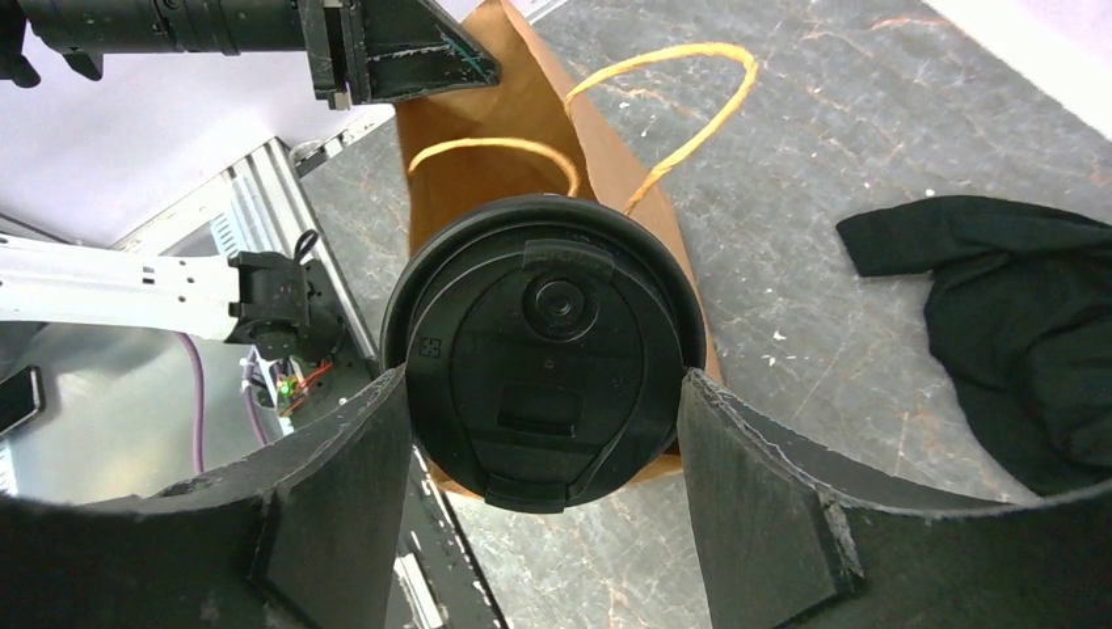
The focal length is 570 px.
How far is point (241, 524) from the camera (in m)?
0.062
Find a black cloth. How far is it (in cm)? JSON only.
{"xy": [1016, 256], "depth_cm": 45.7}
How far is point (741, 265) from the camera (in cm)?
55.9
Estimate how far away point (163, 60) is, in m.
0.620
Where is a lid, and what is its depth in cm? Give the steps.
Position in the image: (542, 326)
Edges: (477, 209), (616, 487)
Span in pixels = sqrt((616 - 477)^2 + (487 - 209)^2) = 311 px
Real span ≈ 8.2 cm
Depth = focal length * real span / span in pixels = 570 * 8.2 / 311 = 15.0 cm
